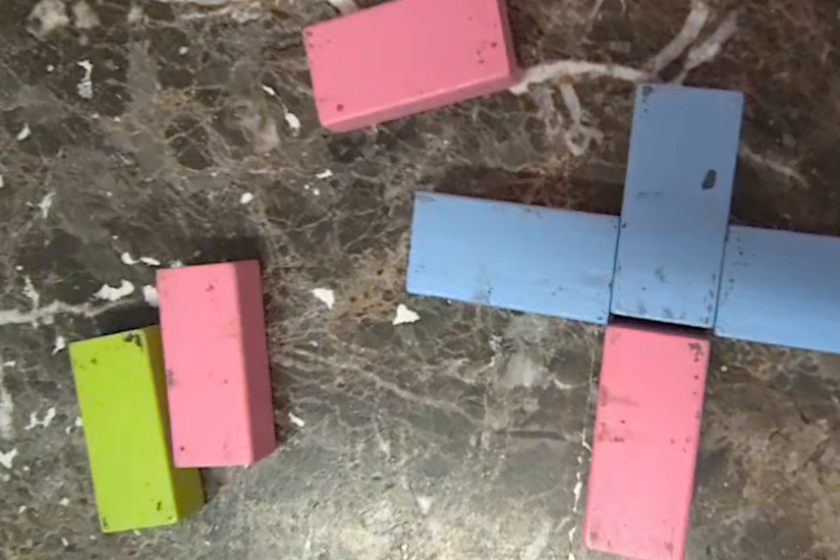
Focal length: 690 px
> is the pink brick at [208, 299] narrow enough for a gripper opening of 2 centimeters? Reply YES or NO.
NO.
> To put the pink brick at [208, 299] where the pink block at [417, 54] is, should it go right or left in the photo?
Right.
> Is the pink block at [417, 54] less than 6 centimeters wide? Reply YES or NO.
YES.
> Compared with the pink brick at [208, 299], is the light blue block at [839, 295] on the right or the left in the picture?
Right.
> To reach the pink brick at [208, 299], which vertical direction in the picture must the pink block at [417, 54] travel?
Down.
